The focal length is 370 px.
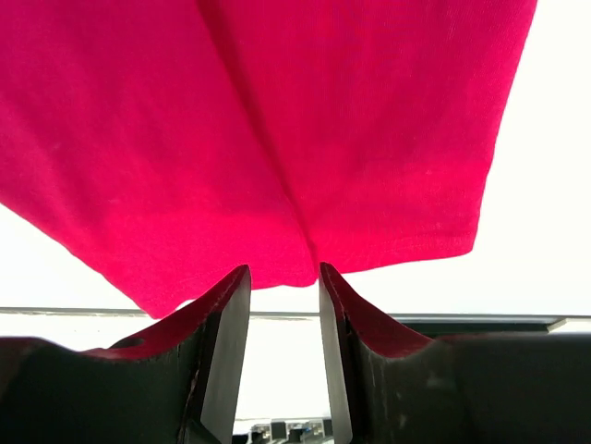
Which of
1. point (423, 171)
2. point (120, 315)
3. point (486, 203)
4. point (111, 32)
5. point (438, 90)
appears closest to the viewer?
point (111, 32)

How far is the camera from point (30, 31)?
0.108m

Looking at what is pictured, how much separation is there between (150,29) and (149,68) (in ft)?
0.045

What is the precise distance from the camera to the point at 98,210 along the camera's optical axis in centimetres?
17.2

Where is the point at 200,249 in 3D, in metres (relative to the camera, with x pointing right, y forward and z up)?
(-0.054, 0.206, -0.014)

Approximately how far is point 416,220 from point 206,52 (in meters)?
0.143

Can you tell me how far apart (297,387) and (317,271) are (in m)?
0.313

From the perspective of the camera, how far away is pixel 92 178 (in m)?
0.157

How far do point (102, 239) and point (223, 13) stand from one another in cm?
13.3

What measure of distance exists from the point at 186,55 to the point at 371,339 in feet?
0.347

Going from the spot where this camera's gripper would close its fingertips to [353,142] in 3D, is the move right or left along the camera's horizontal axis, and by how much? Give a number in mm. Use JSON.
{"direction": "right", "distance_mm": 30}

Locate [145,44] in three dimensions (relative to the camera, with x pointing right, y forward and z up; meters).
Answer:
(-0.049, 0.116, 0.058)

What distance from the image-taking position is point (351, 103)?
0.144 m

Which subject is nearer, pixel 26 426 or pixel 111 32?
pixel 26 426

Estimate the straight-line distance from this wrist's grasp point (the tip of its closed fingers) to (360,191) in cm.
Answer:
6.4

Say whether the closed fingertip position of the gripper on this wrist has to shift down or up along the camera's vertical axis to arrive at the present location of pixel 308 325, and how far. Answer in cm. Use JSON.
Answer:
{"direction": "down", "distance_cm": 7.0}

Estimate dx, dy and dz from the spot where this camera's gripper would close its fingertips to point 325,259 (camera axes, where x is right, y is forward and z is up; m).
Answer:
(0.023, 0.079, -0.002)

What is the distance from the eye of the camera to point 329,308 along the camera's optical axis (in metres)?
0.101

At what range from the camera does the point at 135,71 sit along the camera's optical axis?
0.401ft

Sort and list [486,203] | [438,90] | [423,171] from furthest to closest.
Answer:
[486,203] > [423,171] > [438,90]

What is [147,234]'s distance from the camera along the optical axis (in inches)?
7.53

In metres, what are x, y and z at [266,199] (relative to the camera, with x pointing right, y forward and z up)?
(-0.015, 0.183, 0.013)

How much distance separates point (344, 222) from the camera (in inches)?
8.07

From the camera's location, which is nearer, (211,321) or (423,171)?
(211,321)

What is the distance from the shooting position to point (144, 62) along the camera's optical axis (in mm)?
120

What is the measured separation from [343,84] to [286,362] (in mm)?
334
